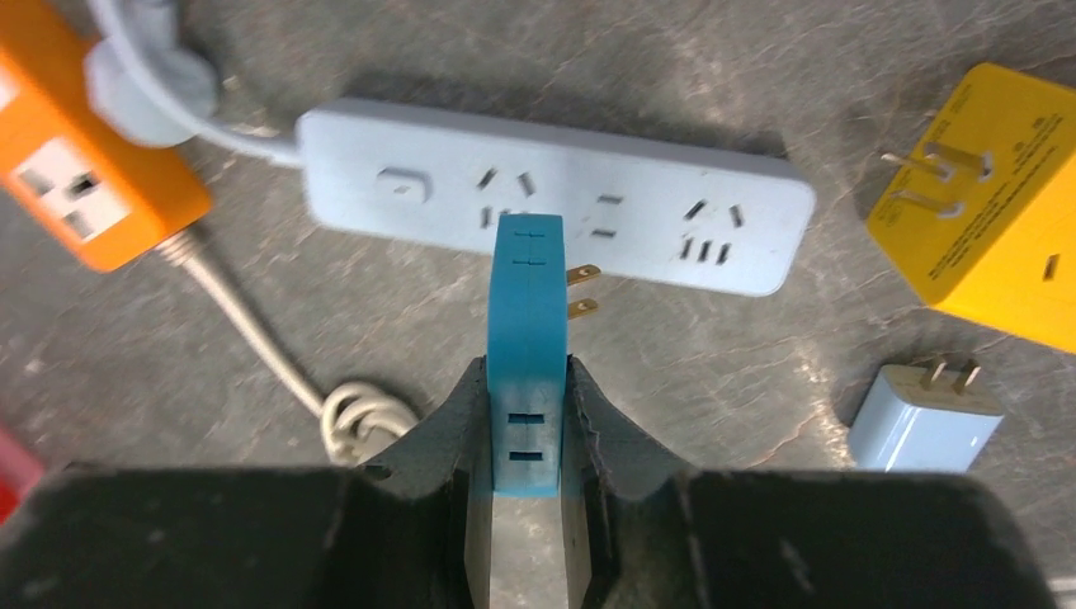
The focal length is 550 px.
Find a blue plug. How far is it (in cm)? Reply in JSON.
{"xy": [525, 317], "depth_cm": 11.3}
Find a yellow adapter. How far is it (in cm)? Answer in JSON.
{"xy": [996, 203], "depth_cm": 14.3}
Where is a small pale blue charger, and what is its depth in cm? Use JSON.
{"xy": [920, 412], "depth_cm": 21.1}
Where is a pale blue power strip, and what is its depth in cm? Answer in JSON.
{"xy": [749, 209], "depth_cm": 17.7}
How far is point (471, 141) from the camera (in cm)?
17.8
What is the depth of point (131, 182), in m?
0.206
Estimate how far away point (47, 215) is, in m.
0.218
